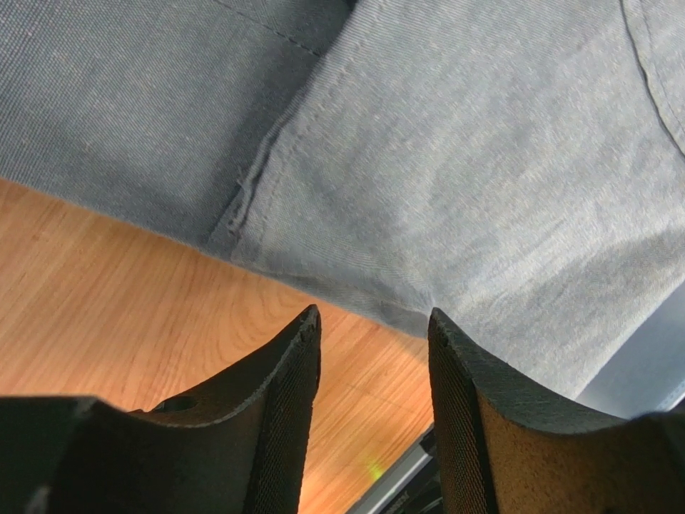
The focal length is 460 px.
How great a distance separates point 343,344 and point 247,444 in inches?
5.55

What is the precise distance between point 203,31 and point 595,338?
0.195 meters

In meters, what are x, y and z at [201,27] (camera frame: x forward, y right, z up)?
(0.111, -0.033, 0.054)

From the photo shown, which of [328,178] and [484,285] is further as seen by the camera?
[484,285]

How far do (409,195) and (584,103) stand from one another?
0.064 metres

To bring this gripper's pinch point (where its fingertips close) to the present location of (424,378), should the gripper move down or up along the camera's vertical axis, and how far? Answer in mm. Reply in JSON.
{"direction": "down", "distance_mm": 47}

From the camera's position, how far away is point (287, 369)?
96 millimetres

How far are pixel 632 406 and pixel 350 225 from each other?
1.824 ft

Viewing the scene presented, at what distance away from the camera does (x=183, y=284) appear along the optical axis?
0.485 feet

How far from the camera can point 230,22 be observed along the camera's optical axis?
0.370 feet

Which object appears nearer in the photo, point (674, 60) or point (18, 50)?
point (18, 50)

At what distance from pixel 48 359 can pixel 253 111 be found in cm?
9.4

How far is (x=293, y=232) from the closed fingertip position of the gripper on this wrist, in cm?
3.8

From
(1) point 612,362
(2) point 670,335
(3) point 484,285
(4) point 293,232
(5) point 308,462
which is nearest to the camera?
(4) point 293,232

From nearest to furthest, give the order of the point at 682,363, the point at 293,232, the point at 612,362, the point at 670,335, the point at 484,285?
the point at 293,232 → the point at 484,285 → the point at 612,362 → the point at 670,335 → the point at 682,363

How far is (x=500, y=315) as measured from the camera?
18.7 cm

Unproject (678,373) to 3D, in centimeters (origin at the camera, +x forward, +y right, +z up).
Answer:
(55.9, 43.2, -15.0)

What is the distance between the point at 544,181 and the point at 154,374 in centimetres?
14.8

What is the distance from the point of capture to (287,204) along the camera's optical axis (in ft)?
0.441

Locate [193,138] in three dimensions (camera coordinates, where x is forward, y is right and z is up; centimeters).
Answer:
(12.4, -3.8, 3.1)

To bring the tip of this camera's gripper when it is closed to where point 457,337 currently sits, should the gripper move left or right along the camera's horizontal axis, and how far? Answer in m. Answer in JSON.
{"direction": "right", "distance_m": 0.018}

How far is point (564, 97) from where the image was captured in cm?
13.9

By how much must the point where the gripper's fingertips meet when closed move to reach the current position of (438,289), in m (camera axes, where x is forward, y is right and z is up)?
(0.017, 0.025, 0.009)

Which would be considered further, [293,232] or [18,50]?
[293,232]

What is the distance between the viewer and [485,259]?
16.4cm

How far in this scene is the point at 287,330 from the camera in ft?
0.399

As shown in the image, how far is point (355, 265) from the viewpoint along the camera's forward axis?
6.00 inches
